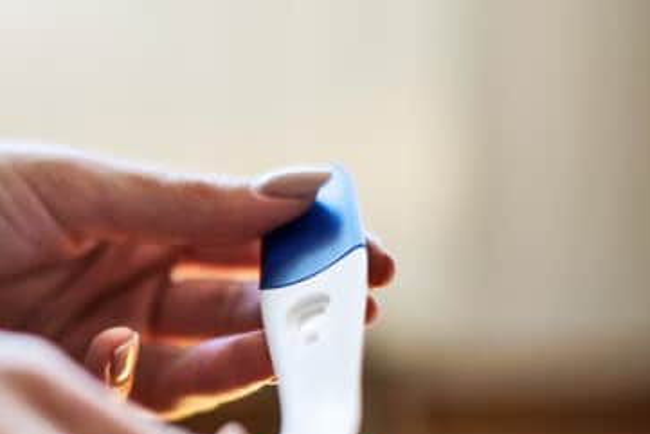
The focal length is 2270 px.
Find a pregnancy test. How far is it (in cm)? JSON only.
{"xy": [317, 346], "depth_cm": 59.5}
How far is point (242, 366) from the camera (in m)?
0.680
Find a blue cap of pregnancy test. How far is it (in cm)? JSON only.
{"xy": [314, 236], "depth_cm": 64.4}
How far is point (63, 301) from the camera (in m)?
0.721
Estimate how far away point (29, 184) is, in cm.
68.2
